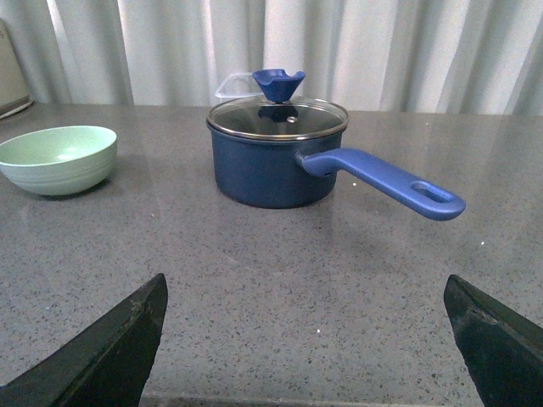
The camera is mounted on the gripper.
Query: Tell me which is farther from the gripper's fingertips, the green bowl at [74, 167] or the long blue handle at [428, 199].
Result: The green bowl.
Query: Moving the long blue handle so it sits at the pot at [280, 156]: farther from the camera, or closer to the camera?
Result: Farther.
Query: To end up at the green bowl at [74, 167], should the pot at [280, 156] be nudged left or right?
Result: Left.
